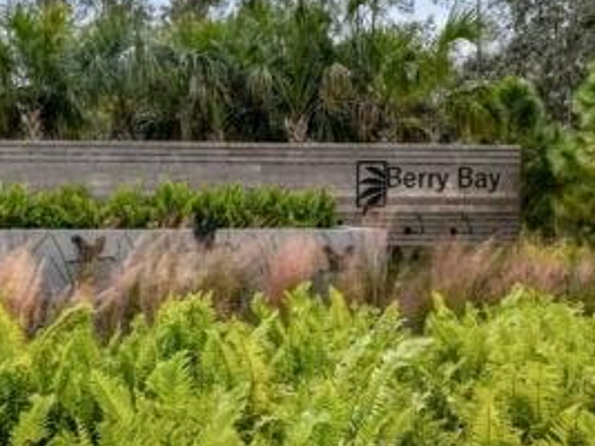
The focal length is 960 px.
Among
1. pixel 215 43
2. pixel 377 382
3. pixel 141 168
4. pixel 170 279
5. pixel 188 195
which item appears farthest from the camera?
pixel 215 43

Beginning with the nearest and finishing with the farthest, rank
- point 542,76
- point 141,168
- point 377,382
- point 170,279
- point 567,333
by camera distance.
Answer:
point 377,382 → point 567,333 → point 170,279 → point 141,168 → point 542,76

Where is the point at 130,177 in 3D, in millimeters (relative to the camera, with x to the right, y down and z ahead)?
(-2605, -712, 14734)

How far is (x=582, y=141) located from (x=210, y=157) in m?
5.44

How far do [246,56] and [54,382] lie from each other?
1602 cm

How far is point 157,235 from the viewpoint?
7.67 meters

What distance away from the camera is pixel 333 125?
18128 millimetres

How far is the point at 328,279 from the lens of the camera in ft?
21.6

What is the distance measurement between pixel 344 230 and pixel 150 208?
1.75 m

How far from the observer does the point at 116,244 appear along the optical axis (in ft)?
26.1

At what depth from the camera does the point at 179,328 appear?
9.53ft

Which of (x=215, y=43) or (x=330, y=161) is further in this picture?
(x=215, y=43)

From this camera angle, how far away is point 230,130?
18.3 meters

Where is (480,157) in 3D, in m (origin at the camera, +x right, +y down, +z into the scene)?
(2.89, -1.06, 15.69)

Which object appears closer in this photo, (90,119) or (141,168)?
(141,168)

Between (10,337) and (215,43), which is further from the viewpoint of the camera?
(215,43)

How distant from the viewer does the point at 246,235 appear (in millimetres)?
8276

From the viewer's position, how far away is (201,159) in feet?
49.2

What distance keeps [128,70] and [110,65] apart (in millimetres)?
402

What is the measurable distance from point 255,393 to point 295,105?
15.7 metres

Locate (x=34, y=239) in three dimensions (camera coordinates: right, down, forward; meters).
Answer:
(-2.16, 0.14, 7.72)

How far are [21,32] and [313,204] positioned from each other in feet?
35.0

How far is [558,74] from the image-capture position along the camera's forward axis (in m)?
41.4
